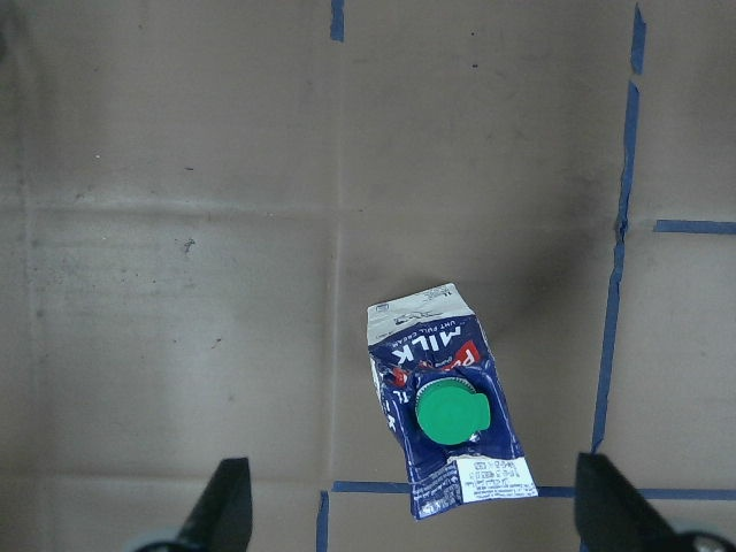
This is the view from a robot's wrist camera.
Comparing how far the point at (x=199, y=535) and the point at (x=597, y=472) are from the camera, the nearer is the point at (x=199, y=535).
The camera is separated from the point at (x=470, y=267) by 44.3cm.
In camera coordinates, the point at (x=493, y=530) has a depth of 47.8cm.
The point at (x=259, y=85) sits 41.8cm from the camera.
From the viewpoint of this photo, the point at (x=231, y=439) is 46.1cm away.
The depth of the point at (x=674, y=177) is 43.4cm.
